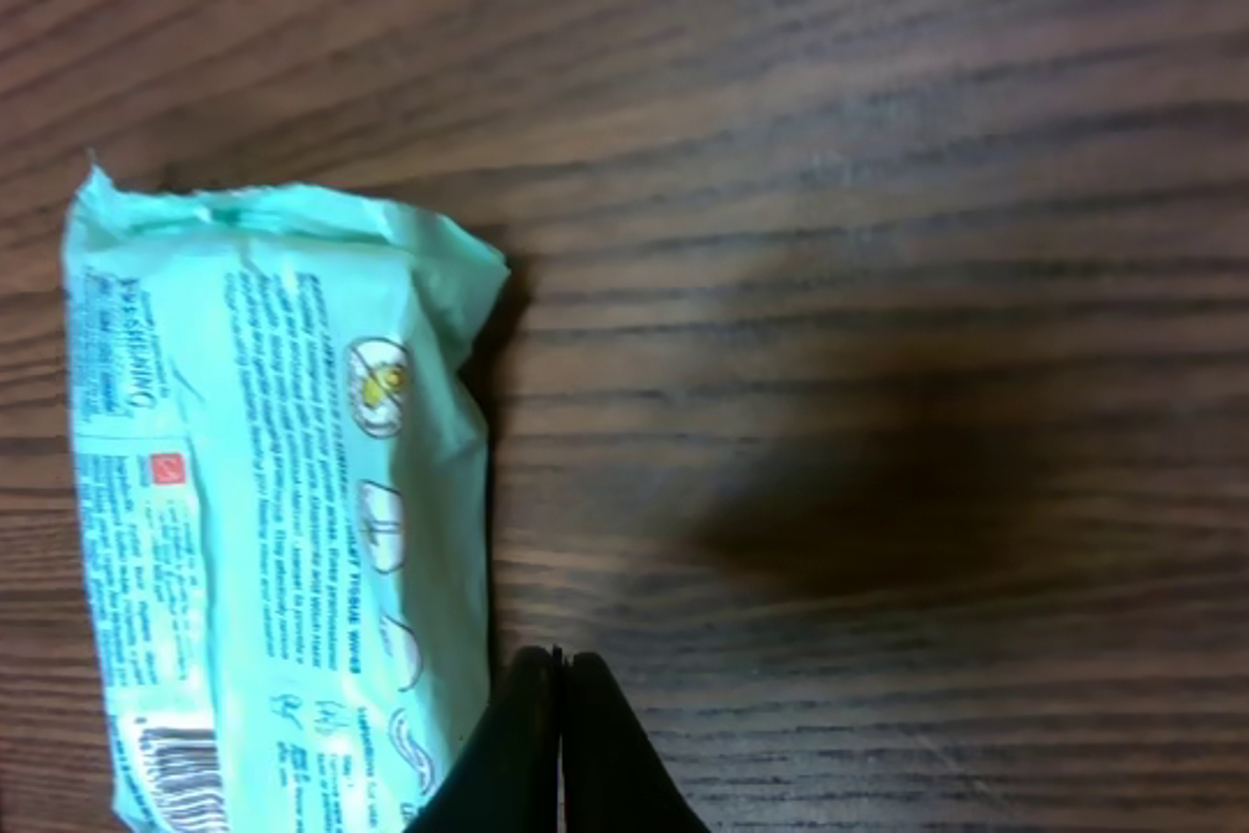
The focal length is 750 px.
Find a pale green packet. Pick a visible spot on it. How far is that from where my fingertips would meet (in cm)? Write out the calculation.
Where the fingertips would meet: at (565, 689), depth ≈ 9.5 cm
Pale green packet: at (283, 304), depth ≈ 10.3 cm
Ahead = object depth - fingertip depth = 10.3 - 9.5 = 0.8 cm
Right of the fingertips ≈ -3.9 cm
Down from the fingertips ≈ -5.0 cm
Straight-line distance = sqrt(ahead^2 + right^2 + down^2) = sqrt(0.8^2 + (-3.9)^2 + (-5.0)^2) = 6.4 cm
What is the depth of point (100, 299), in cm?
11.4
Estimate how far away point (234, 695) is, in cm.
12.1
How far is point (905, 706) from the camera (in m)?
0.110
